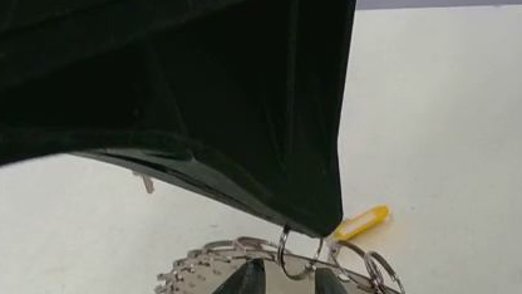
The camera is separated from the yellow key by 15.2 inches.
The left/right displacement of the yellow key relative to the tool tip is 1.8 inches right.
